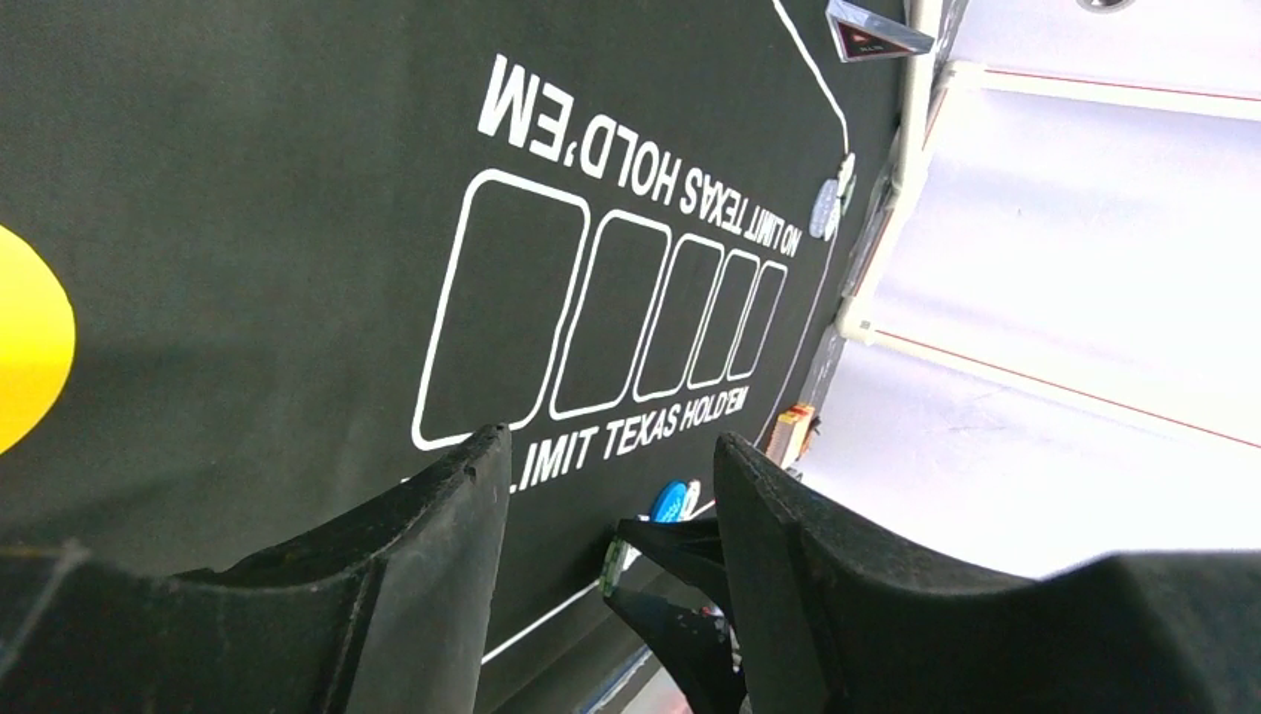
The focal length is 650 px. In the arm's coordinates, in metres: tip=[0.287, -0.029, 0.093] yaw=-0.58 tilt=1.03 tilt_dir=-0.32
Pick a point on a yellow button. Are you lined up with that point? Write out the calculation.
Yellow button: at (37, 316)
Spot straight below the gripper: (380, 337)
Offset right in the picture ≈ -0.066 m
Offset up in the picture ≈ 0.045 m
Picture right, in the arm's axes = (cos(yaw), sin(yaw)) = (cos(-0.58), sin(-0.58)) = (0.836, -0.548)
Picture up, in the arm's axes = (-sin(yaw), cos(yaw)) = (0.548, 0.836)
Move = offset right · picture right + offset up · picture up = -0.066 · (0.836, -0.548) + 0.045 · (0.548, 0.836) = (-0.031, 0.074) m
Goal = tip + move = (0.287, -0.029) + (-0.031, 0.074) = (0.256, 0.045) m
Distance to move = √((-0.031)² + 0.074²) = 0.080 m
Lined up (within 0.02 m)? 0.080 ≥ 0.02, so no
